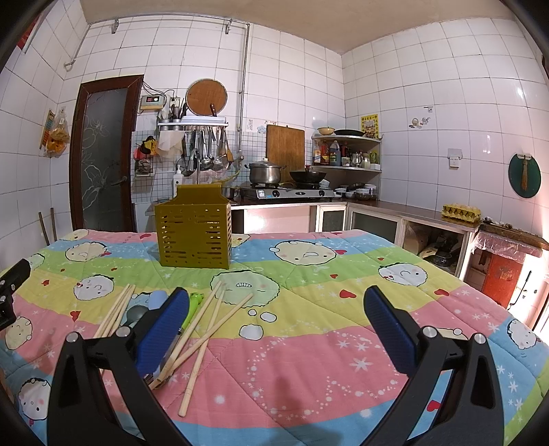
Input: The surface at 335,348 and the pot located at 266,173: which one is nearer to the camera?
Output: the surface at 335,348
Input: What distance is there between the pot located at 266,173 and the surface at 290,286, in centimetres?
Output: about 129.2 centimeters
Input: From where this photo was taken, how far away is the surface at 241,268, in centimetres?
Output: about 40.9 centimeters
